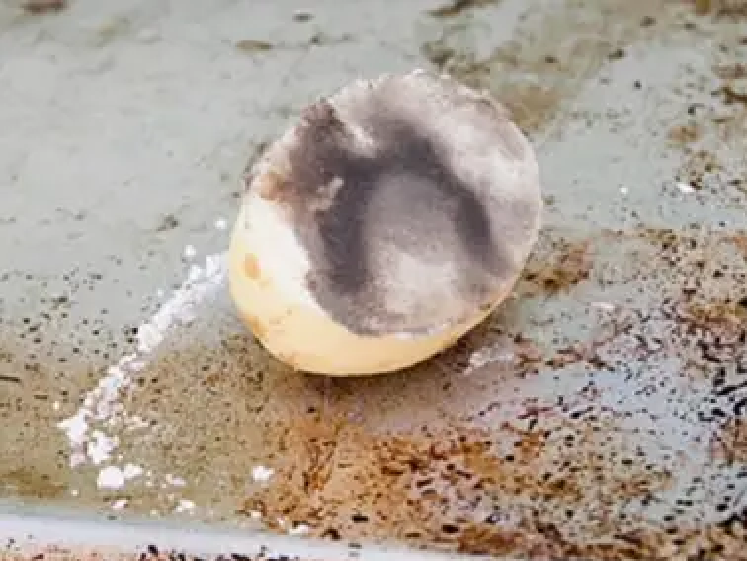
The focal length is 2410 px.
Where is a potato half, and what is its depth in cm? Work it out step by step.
Position in the image: (384, 226)
Endpoints: (257, 336), (506, 119)
Span in pixels = sqrt((506 - 257)^2 + (336 - 119)^2) = 330 px
Actual span ≈ 6.0 cm
Depth = focal length * actual span / span in pixels = 2410 * 6.0 / 330 = 43.8 cm
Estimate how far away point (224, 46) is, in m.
0.570
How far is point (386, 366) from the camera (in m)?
0.441
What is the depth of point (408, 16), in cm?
58.0
